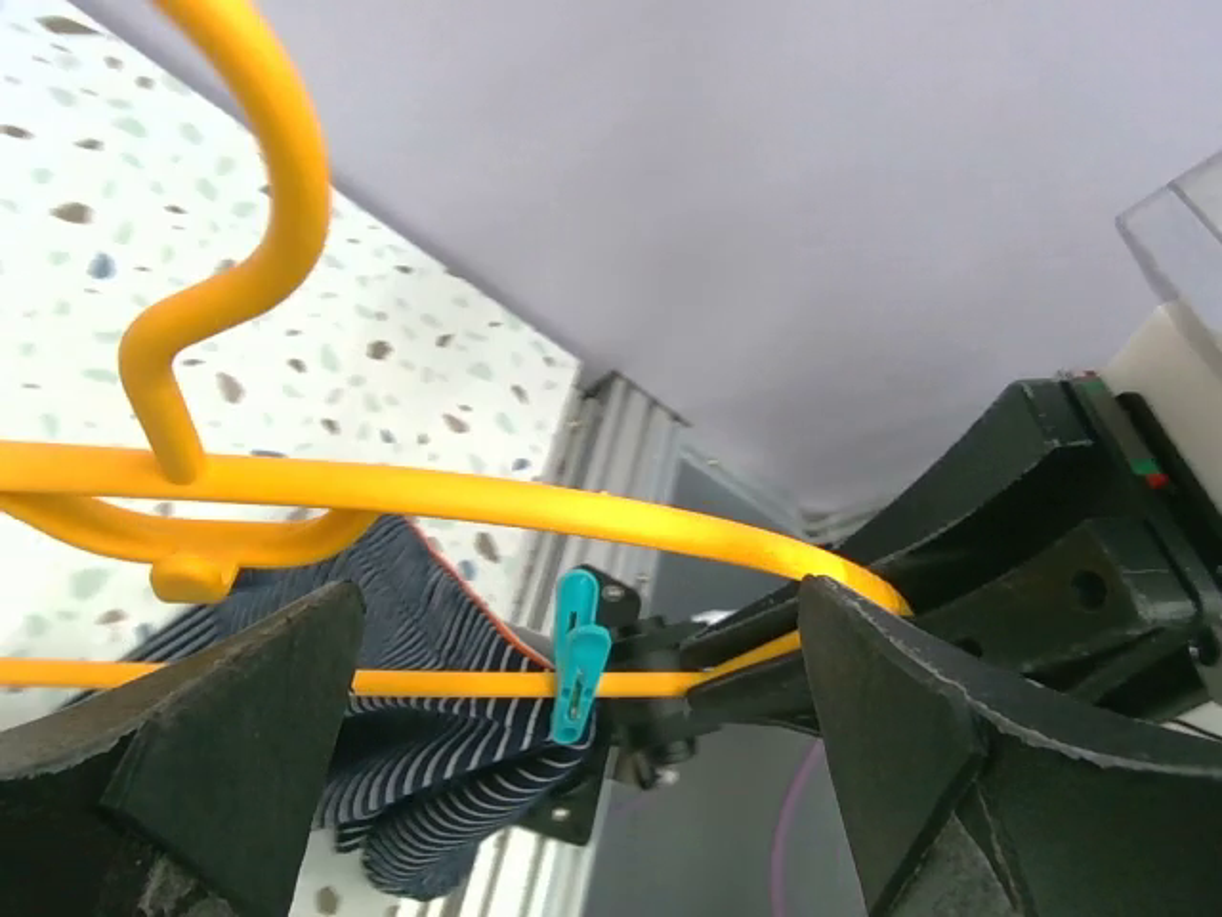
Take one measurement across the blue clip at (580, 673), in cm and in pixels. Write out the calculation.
Physical size ≈ 4.9 cm
Edges: (578, 740), (585, 572)
Apparent size = √((585 − 578)² + (740 − 572)²) = 168 px
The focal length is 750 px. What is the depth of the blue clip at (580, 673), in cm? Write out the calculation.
Distance = focal length × physical size / apparent size = 750 × 4.9 / 168 = 21.9 cm
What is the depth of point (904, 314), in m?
0.58
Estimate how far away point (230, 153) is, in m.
0.55
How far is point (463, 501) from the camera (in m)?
0.13
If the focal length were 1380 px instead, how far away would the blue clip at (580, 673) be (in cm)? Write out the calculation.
Distance = focal length × physical size / apparent size = 1380 × 4.9 / 168 = 40.3 cm
